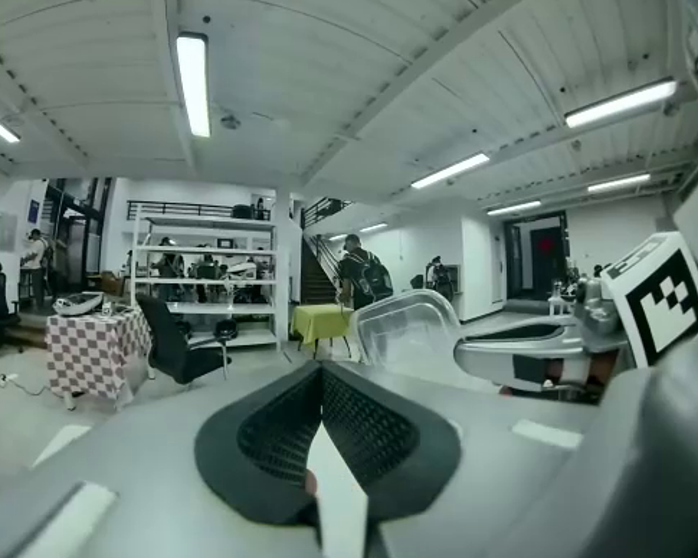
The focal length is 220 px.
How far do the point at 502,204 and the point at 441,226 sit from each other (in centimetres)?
196.2

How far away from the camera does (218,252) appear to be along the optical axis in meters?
2.688

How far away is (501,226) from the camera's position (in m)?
5.876

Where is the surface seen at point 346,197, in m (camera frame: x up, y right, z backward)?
(1.712, -0.043, -4.376)

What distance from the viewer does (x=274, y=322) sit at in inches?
139.72

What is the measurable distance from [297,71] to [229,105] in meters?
0.900

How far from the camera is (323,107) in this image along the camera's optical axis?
2011 mm

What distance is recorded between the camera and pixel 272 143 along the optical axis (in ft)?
8.591

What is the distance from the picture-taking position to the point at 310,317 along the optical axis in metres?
2.747

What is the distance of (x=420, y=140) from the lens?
8.893 ft

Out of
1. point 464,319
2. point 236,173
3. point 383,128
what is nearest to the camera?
point 383,128

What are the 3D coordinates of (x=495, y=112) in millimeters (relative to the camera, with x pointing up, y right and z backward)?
(1957, 1853, -1973)

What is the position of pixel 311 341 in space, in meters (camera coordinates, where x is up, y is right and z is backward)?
(-0.808, -0.468, -2.715)

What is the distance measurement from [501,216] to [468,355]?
7.492 meters

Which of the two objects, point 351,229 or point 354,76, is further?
point 351,229

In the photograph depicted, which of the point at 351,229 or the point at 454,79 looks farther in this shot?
the point at 351,229

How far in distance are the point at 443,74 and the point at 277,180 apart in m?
3.117

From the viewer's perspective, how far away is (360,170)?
3650mm

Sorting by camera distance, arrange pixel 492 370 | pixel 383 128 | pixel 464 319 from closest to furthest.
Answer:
pixel 492 370, pixel 383 128, pixel 464 319

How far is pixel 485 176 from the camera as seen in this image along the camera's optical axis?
372.8 cm

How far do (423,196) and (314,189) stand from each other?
8.292ft

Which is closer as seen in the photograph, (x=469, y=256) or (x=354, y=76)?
(x=354, y=76)

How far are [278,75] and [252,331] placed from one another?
3.580 meters
